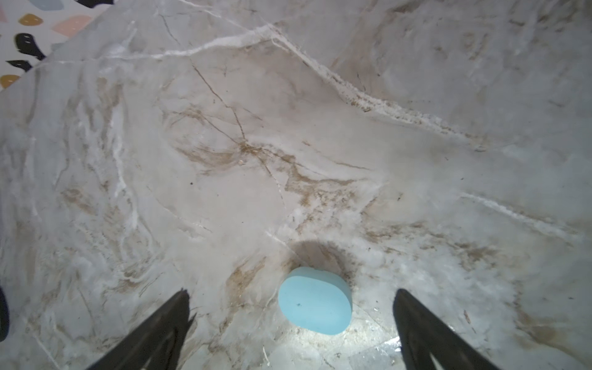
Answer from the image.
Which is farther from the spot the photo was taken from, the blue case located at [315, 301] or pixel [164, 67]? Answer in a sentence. Pixel [164, 67] is further.
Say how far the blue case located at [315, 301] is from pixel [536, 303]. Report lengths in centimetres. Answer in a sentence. The distance is about 14.9 cm.
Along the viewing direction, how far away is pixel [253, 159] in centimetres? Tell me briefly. Estimated at 20.0 cm.
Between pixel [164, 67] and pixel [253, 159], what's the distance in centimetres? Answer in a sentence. That's roughly 14.5 cm.
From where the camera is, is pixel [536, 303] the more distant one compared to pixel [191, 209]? Nope
